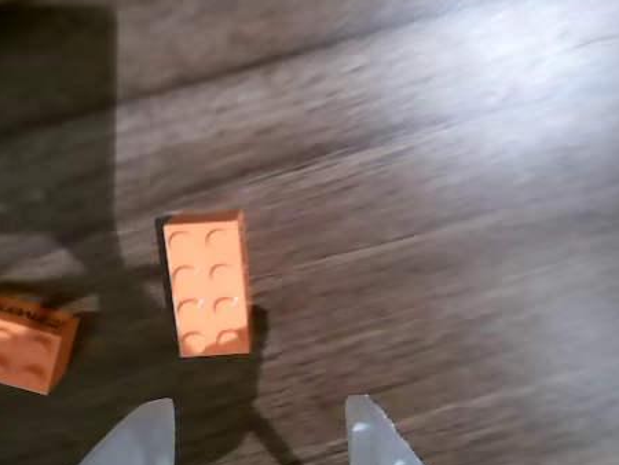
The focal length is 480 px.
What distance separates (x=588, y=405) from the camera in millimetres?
145

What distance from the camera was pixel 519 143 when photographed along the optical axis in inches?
5.14

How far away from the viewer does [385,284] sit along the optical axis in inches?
5.33

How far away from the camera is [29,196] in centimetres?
12.6

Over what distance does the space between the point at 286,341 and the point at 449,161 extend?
0.222 feet

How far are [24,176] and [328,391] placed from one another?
104 mm

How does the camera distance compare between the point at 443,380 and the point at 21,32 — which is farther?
the point at 443,380

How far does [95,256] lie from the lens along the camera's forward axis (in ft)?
0.43

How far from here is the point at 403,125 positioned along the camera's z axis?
128 millimetres

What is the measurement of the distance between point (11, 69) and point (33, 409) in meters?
0.10

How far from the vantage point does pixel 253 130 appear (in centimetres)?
12.6

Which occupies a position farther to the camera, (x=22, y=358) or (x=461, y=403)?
(x=461, y=403)

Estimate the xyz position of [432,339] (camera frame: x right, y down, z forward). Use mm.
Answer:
(35, 31, 139)

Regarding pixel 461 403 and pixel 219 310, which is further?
pixel 461 403

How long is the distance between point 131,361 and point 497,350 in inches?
4.17

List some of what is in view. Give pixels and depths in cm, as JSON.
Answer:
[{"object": "lego block", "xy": [211, 284], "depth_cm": 12.2}]

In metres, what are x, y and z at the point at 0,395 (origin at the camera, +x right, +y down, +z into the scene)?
(-0.090, 0.048, 0.135)

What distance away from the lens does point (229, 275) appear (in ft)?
0.40
